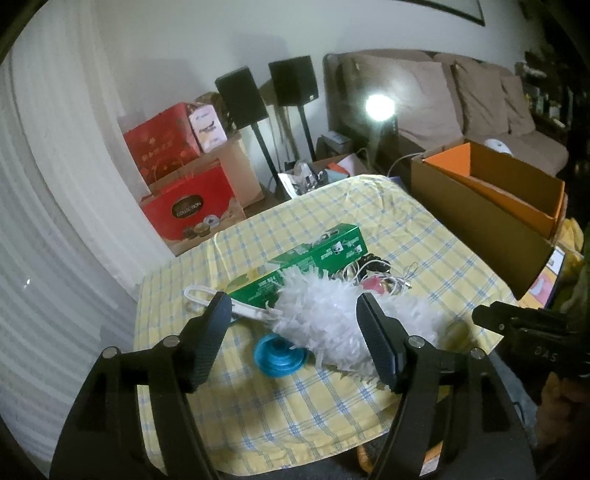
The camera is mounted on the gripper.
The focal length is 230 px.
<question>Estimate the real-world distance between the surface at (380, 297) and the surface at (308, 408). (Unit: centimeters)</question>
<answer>15.3cm</answer>
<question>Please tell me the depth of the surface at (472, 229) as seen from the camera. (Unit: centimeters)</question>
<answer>31.5cm</answer>
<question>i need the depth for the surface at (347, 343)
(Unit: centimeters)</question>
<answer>18.9cm</answer>
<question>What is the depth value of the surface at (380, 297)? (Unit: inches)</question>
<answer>8.5in</answer>
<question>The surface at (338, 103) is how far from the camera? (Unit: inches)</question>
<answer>39.9in</answer>
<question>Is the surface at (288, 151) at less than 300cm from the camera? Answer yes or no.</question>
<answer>Yes</answer>
